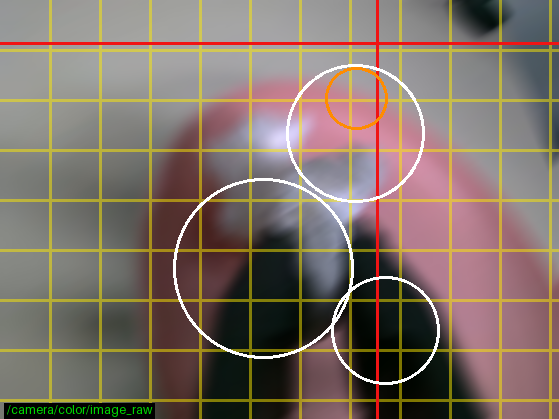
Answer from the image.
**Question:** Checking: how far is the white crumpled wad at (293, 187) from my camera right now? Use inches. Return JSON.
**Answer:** {"result_in": 3.4}

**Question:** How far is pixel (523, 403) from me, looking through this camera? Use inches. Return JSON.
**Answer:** {"result_in": 5.8}

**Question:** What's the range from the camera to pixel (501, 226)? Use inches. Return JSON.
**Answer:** {"result_in": 7.7}

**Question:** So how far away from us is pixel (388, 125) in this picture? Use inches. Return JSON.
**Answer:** {"result_in": 7.9}

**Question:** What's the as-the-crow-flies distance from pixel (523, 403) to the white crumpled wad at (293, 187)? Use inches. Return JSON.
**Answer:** {"result_in": 5.9}

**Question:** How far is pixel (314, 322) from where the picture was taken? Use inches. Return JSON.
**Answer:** {"result_in": 2.9}

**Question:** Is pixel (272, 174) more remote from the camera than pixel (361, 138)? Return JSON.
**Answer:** {"result": false}

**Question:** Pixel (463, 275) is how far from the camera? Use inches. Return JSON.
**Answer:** {"result_in": 7.5}

